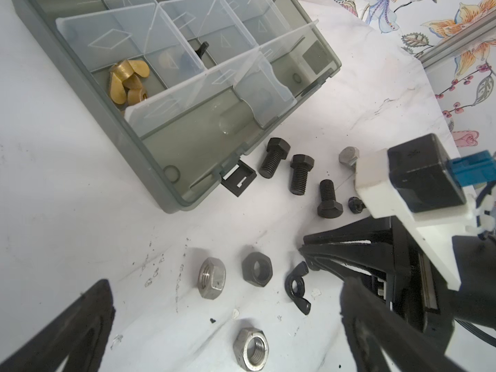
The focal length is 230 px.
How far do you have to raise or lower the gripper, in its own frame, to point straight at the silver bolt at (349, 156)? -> Down: 2.0 in.
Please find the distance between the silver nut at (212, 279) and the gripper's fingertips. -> Approx. 3.1 in.
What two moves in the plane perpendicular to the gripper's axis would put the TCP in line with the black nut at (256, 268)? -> Right: 1.0 in, down: 3.2 in.
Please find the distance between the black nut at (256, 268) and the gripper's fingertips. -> Approx. 4.6 in.
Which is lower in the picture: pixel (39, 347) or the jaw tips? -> Pixel (39, 347).
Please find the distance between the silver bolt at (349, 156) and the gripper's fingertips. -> Approx. 11.3 in.
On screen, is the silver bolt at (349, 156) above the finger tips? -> Yes.
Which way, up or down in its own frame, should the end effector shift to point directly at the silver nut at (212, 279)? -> Down.
